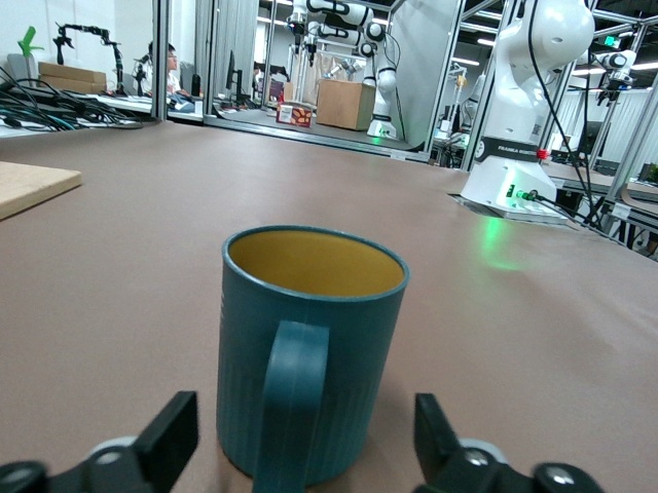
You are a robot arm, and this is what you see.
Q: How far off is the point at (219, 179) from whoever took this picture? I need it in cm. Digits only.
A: 70.6
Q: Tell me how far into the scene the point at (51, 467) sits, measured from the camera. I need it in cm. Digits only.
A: 15.9
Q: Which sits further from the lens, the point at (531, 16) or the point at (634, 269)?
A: point at (531, 16)
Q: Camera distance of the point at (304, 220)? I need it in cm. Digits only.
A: 55.0
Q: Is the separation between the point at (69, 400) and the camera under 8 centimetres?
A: Nope
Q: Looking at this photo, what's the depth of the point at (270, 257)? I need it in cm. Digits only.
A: 20.0
